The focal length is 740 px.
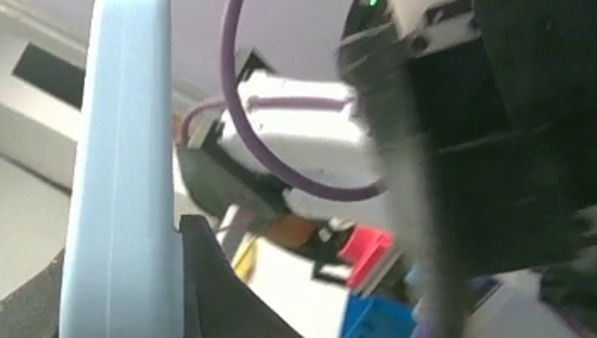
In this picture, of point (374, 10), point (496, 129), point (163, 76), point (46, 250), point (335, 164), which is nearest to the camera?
point (163, 76)

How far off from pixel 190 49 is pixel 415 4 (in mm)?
624

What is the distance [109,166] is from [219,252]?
1.06 inches

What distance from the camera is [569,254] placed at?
10.64 inches

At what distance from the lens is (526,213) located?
268 millimetres

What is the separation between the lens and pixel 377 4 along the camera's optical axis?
13.59 inches

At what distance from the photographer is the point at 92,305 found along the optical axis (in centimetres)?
8.3

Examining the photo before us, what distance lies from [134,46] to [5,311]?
0.146 ft

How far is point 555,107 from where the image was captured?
25.9 cm

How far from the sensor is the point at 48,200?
11.387ft

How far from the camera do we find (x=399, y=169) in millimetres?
250

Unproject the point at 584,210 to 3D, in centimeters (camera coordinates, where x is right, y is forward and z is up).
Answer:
(9.4, 26.6, -1.3)

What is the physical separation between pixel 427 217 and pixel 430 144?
0.04 meters

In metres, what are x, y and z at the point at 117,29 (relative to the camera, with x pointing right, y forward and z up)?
(-0.028, 0.112, 0.022)

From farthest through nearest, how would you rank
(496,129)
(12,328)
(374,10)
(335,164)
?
1. (335,164)
2. (374,10)
3. (496,129)
4. (12,328)

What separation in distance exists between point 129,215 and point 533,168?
0.654 ft

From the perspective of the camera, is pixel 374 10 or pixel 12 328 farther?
pixel 374 10

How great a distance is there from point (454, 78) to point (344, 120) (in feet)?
0.66

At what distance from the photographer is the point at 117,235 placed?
89 millimetres

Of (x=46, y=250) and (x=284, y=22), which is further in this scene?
(x=46, y=250)

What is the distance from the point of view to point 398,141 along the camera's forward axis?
0.25 m

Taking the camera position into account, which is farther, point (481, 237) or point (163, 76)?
point (481, 237)

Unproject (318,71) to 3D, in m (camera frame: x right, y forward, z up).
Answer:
(0.020, 0.847, 0.111)
